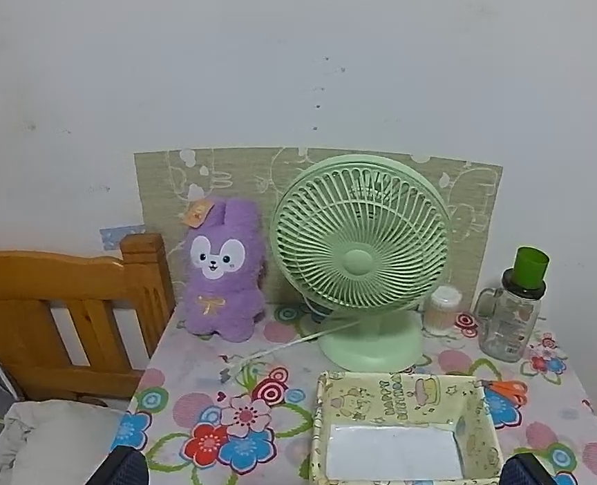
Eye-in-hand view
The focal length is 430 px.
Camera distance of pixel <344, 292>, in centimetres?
51.2 centimetres
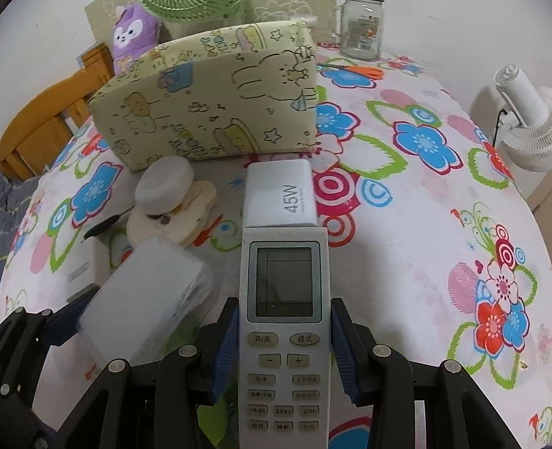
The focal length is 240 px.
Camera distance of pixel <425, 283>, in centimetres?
13.4 centimetres
